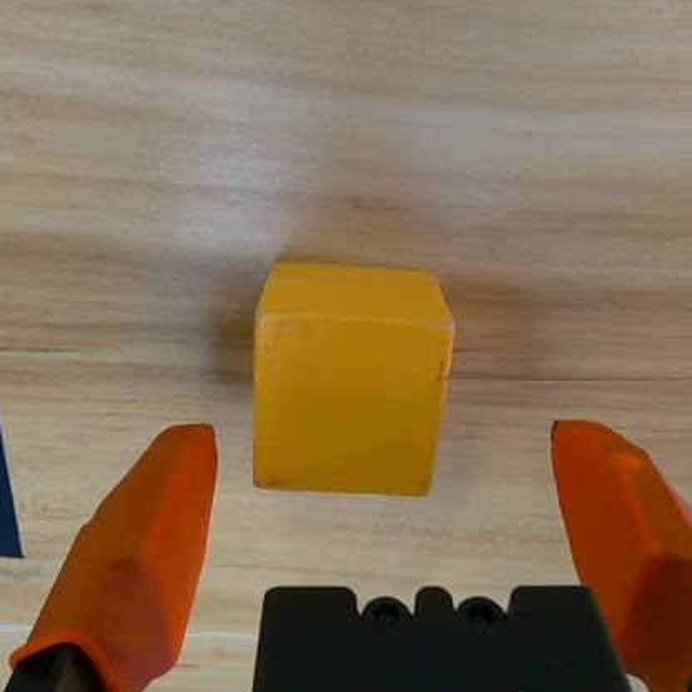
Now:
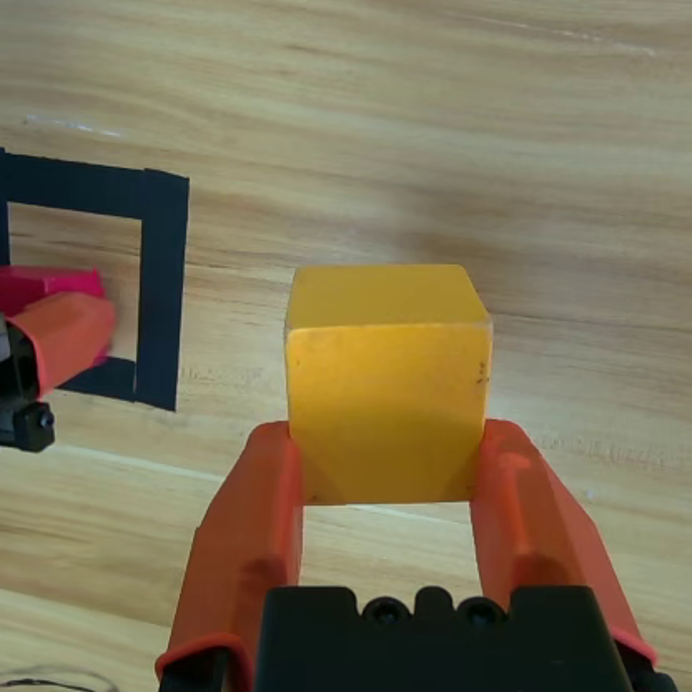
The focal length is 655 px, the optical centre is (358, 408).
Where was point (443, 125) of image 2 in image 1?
[399, 92]
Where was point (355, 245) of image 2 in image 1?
hidden
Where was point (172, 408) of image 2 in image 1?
[16, 554]
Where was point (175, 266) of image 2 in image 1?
out of view
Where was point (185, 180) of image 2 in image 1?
out of view
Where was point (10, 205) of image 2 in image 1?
out of view
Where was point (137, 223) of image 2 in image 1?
out of view
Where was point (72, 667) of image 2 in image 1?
out of view
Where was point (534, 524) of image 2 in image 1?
on the gripper
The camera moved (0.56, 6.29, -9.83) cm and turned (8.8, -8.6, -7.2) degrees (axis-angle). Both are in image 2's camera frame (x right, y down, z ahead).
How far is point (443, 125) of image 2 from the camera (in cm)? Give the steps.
Same point in image 1: (399, 92)
Lens distortion: small
Corrected for the turn = (399, 92) rotated by (-8.8, 8.6, 7.2) degrees = (526, 215)
Parallax in y = 215 − 125 = 90 px
Pixels from centre = 215 − 408 = -193 px
Depth = (focal length × move down − pixels from centre × move ahead) / parallax = (655 × 6.29 − (-193) × (-9.83)) / 90 = (4119.95 − 1897.19) / 90 = 2222.76 / 90 = 24.7 cm
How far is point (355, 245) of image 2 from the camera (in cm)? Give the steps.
Same point in image 1: hidden, so can't triangulate
Depth by eye ≈ 26.3 cm
